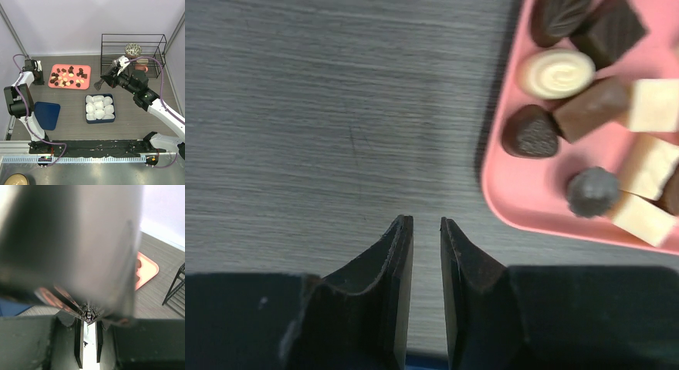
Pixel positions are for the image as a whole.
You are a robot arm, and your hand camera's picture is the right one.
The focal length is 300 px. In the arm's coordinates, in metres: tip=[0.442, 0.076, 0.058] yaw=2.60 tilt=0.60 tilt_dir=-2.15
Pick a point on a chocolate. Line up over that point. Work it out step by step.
Chocolate: at (532, 131)
Going straight down, the gripper lands at: (424, 197)
Gap right in the picture ≈ 0.056 m
Gap up in the picture ≈ 0.043 m
Picture right, in the arm's axes = (cos(yaw), sin(yaw)) = (cos(2.60), sin(2.60)) = (-0.857, 0.516)
Picture up, in the arm's axes = (-sin(yaw), cos(yaw)) = (-0.516, -0.857)
Move = gap right × picture right + gap up × picture up = 0.056 × (-0.857, 0.516) + 0.043 × (-0.516, -0.857) = (-0.070, -0.008) m
Goal = tip + move = (0.442, 0.076) + (-0.070, -0.008) = (0.372, 0.068) m
Length of the move = √((-0.070)² + (-0.008)²) = 0.070 m
Already lined up (within 0.02 m)? 0.070 ≥ 0.02, so no
